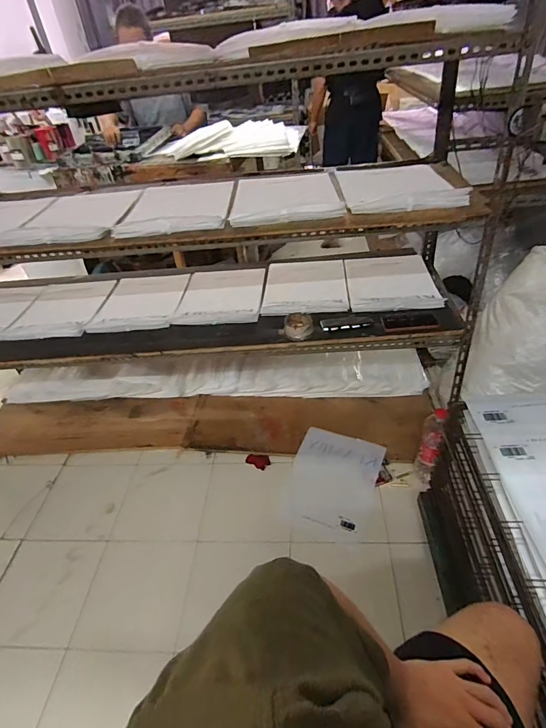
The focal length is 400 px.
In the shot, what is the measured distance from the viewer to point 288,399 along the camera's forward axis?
175.7 cm

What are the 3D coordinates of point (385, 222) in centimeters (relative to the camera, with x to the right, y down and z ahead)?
(29.6, -37.3, 104.8)

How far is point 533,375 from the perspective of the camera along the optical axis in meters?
1.276

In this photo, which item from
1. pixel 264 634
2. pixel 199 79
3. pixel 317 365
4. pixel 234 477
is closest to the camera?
pixel 264 634

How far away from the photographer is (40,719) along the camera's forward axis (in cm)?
102.2

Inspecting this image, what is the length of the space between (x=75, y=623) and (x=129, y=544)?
0.806 feet

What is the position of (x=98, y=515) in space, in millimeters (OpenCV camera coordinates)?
(-620, 540, 1415)

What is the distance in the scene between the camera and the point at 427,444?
1278 mm

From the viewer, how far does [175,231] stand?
1.073m

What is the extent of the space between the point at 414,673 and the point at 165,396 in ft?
4.900

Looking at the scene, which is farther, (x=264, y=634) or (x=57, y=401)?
(x=57, y=401)

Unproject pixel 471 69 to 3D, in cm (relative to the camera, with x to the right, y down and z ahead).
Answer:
(63.3, -93.8, 126.5)

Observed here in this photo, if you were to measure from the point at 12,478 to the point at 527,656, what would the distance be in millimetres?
1710

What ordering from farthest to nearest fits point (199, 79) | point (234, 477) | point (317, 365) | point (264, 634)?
point (317, 365) > point (234, 477) > point (199, 79) > point (264, 634)

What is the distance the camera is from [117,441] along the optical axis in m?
1.709

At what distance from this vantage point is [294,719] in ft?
0.551

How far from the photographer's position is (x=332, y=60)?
84.4 cm

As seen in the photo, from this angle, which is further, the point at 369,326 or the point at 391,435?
the point at 391,435

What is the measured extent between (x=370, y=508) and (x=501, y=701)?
83.5 centimetres

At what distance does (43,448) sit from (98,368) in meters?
0.403

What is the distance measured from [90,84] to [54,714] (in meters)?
1.546

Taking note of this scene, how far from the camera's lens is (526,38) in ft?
2.689

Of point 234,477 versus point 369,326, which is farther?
point 234,477
